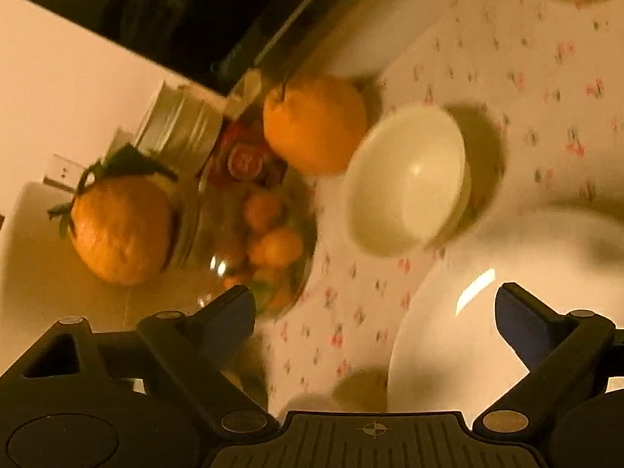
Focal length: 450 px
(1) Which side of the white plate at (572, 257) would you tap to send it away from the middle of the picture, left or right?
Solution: left
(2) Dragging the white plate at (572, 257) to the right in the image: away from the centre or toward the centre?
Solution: away from the centre
